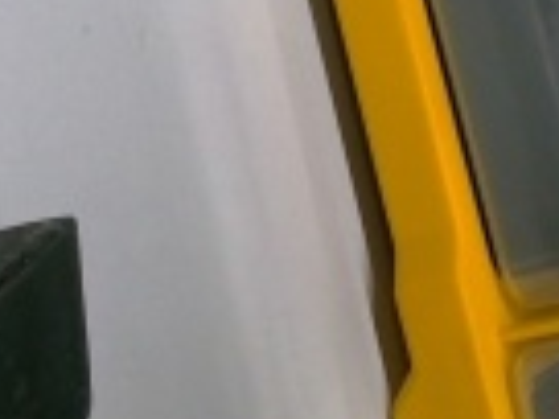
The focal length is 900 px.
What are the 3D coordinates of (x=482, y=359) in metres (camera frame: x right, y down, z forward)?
(0.040, 0.029, 0.170)

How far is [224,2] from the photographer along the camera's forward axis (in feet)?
0.564

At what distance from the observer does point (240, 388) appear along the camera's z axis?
151mm

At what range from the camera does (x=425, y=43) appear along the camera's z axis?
0.181 metres

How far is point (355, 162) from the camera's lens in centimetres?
19.5

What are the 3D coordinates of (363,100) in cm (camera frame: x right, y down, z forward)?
(1.8, -2.3, 18.5)

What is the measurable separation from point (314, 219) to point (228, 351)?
0.038 meters

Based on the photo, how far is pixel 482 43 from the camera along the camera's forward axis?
0.179 meters

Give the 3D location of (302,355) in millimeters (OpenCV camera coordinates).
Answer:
(5, 27, 166)

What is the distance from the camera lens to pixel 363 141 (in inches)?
7.86

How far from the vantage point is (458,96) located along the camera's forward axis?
0.183m

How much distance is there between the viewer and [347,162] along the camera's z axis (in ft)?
0.633

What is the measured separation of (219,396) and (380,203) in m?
0.068

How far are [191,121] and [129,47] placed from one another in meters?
0.016

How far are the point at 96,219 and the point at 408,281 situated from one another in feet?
0.224

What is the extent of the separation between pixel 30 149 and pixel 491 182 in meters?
0.092

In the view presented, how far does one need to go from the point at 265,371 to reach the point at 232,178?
0.113ft

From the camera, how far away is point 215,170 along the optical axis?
15.9 centimetres
